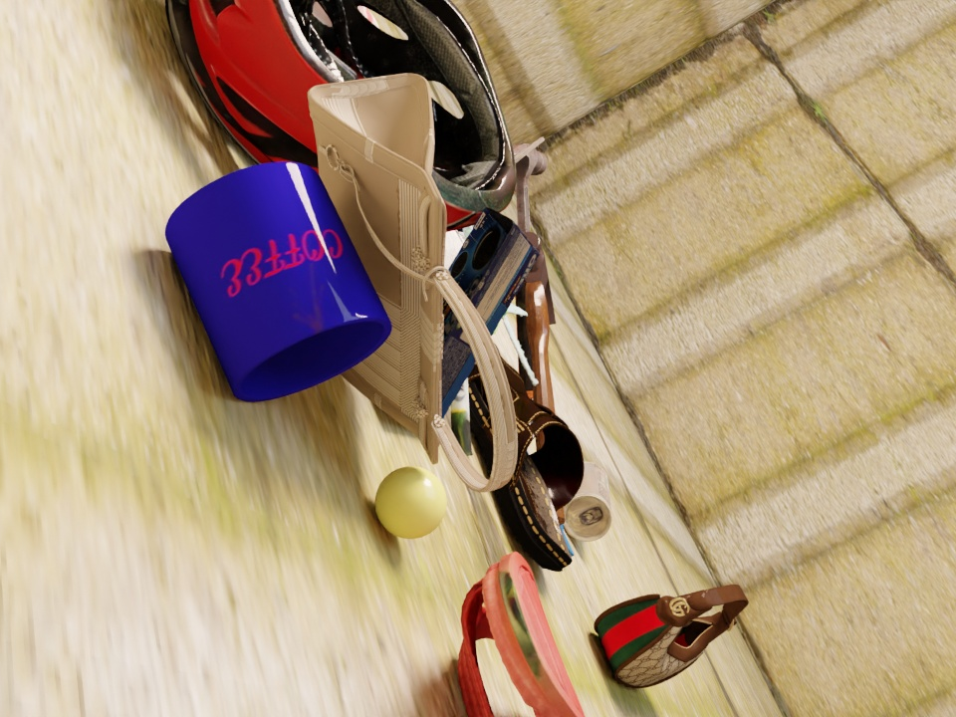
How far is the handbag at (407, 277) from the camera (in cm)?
45.5
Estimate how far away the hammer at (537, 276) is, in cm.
112.3
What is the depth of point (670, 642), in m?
0.82
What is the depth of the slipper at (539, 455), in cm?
83.1
